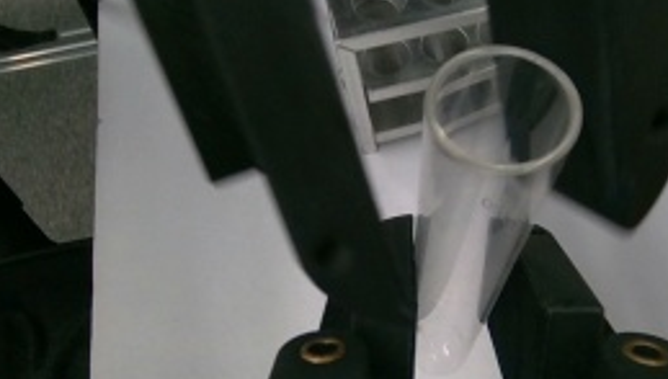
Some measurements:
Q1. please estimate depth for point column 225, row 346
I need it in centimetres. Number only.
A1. 22.6

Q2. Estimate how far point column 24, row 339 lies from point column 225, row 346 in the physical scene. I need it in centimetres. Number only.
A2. 20.3

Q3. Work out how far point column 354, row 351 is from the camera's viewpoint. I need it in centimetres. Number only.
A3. 6.9

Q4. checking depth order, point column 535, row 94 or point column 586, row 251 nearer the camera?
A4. point column 535, row 94

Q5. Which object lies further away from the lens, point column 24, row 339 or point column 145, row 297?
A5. point column 24, row 339

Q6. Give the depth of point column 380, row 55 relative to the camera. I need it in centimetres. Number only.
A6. 22.4

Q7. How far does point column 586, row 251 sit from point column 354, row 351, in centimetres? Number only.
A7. 17.9

